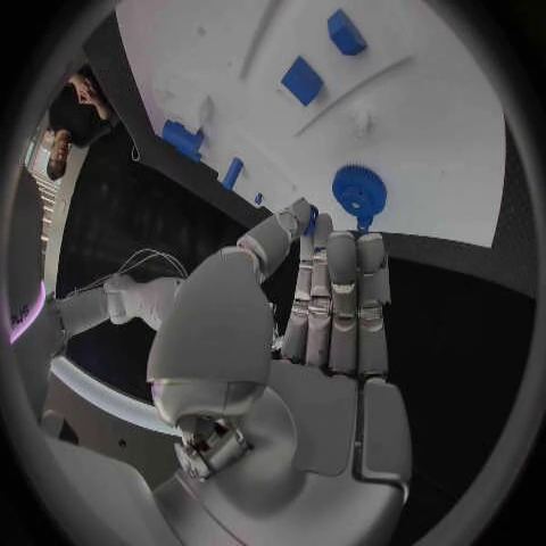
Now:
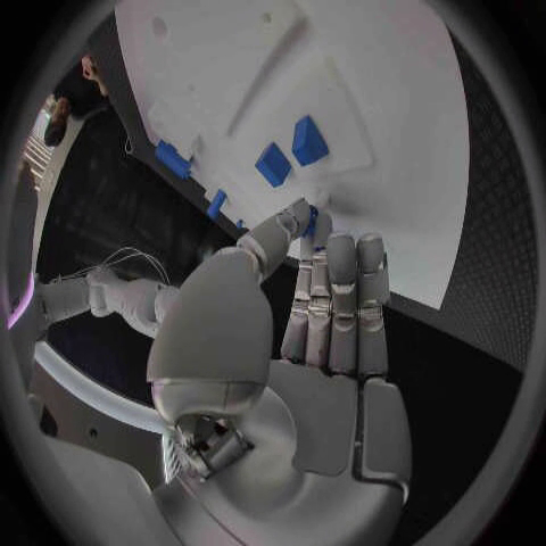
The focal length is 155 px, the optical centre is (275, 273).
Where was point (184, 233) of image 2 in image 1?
[201, 231]
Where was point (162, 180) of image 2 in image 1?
[172, 181]
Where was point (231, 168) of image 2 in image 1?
[247, 124]
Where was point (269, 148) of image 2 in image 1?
[295, 63]
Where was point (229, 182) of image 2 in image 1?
[244, 144]
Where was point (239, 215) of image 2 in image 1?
[257, 188]
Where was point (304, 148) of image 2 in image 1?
[344, 29]
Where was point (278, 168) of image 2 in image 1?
[309, 80]
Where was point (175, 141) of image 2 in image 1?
[182, 116]
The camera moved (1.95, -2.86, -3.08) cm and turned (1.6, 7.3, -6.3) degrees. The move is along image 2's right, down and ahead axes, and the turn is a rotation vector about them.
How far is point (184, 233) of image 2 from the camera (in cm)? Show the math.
Same point in image 1: (201, 231)
Lens distortion: too large to triangulate
Estimated depth ≈ 62.0 cm
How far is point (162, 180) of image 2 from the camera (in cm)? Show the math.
Same point in image 1: (172, 181)
Lens distortion: too large to triangulate
Estimated depth ≈ 49.7 cm
